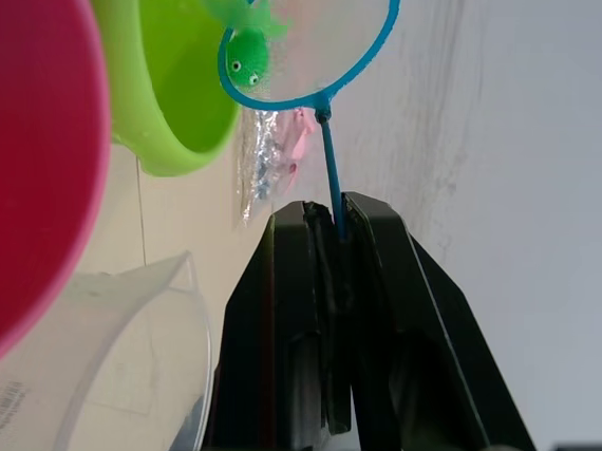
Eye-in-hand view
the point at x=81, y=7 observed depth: 10.7 centimeters
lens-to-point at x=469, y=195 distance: 64.2 centimeters
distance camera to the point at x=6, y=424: 14.5 centimeters
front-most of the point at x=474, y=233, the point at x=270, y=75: the point at x=270, y=75
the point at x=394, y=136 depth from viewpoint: 62.9 centimeters
